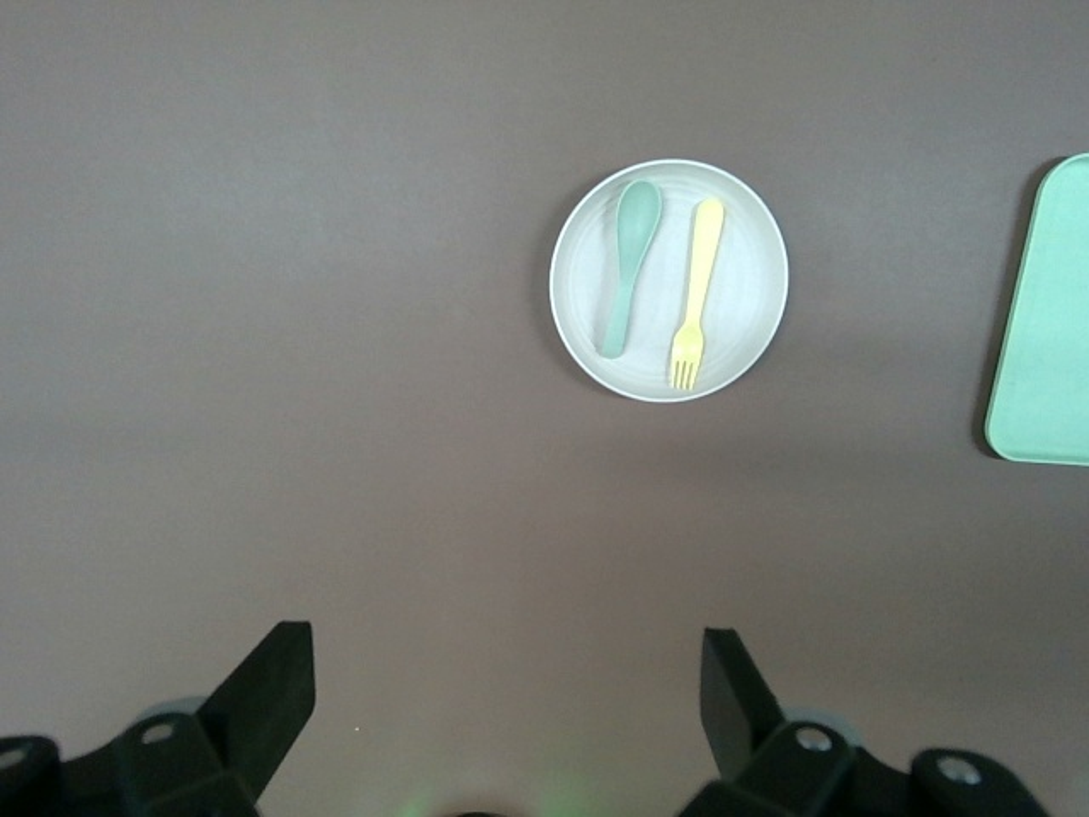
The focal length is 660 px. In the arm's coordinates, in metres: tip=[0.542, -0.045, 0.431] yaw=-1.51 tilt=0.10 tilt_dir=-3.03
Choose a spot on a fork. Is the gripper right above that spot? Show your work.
Fork: pixel (686, 356)
Spot straight below the gripper: (536, 396)
Gap right in the image ≈ 0.132 m
Gap up in the image ≈ 0.034 m
Image right, in the arm's axes = (cos(yaw), sin(yaw)) = (cos(-1.51), sin(-1.51)) = (0.061, -0.998)
Image up, in the arm's axes = (-sin(yaw), cos(yaw)) = (0.998, 0.061)
Move = gap right × image right + gap up × image up = 0.132 × (0.061, -0.998) + 0.034 × (0.998, 0.061) = (0.042, -0.130) m
New position = tip + move = (0.542, -0.045) + (0.042, -0.130) = (0.584, -0.175) m
Distance to move = √(0.042² + (-0.130)²) = 0.137 m
Lined up (within 0.02 m)? 0.137 ≥ 0.02, so no
